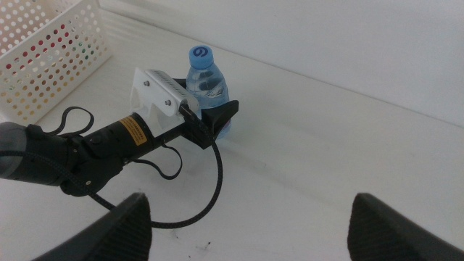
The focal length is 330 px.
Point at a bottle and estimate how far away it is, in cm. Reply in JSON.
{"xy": [206, 86], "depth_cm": 44.5}
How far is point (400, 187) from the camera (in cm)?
49.0
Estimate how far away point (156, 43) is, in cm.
71.7
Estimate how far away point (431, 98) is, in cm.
54.1
